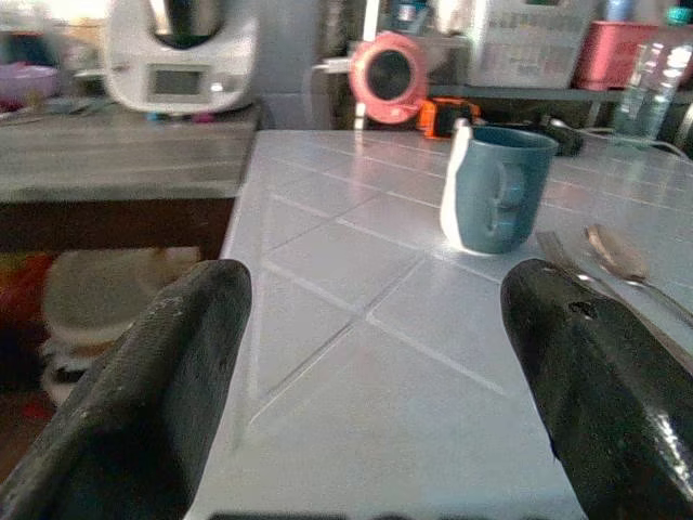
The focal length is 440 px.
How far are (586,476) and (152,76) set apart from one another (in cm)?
96.1

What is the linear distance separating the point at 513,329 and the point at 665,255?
0.383 m

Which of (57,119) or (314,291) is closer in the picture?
(314,291)

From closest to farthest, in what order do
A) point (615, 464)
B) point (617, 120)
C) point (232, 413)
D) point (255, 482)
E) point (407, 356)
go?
1. point (615, 464)
2. point (255, 482)
3. point (232, 413)
4. point (407, 356)
5. point (617, 120)

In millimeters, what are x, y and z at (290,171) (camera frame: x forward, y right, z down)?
(590, -77, -114)

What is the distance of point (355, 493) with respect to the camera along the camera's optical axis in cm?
16.9

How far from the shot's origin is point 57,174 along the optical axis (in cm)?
53.9

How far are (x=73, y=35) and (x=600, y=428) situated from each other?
4.051ft

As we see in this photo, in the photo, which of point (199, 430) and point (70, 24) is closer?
point (199, 430)

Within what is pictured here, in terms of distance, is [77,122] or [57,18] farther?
[57,18]

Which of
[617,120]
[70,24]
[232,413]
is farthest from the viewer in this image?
[70,24]

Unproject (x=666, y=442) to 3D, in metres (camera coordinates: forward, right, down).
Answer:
(0.055, 0.040, 0.024)

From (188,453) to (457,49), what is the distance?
90.7 cm

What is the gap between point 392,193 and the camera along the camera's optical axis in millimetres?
515

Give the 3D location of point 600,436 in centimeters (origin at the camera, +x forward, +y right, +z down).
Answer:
(6.5, 3.8, 2.7)

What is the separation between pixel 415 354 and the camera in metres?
0.249

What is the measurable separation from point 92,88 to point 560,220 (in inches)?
39.65

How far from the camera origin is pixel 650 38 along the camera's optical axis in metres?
0.834

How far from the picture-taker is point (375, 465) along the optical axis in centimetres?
18.1

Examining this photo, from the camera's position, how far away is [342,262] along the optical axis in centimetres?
35.0

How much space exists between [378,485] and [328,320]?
0.117 meters

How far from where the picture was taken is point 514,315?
0.094m

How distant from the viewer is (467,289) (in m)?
0.317
